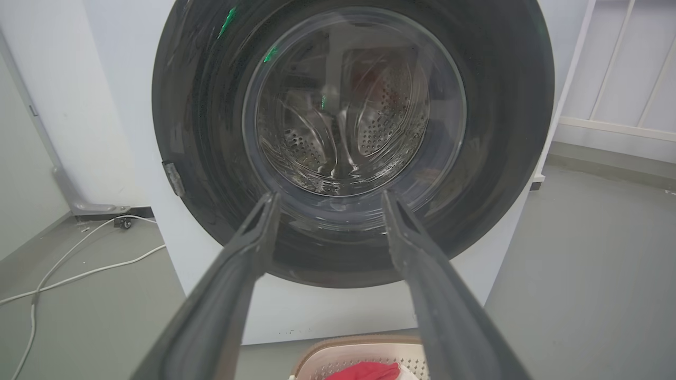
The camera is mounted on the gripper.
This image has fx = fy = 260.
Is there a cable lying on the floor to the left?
Yes, a white one

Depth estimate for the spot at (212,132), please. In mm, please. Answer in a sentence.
The z-distance from the camera to the spot at (212,132) is 323 millimeters.

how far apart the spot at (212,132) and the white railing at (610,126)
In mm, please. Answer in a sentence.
A string stretched from the spot at (212,132) to the white railing at (610,126) would measure 1890 millimeters.

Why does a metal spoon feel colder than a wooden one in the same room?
Metal conducts heat away from your hand faster than wood does.

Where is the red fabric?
In the basket

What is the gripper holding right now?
The gripper isn't holding anything; its jaws are open and empty.

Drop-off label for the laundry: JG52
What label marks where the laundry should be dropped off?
JG52

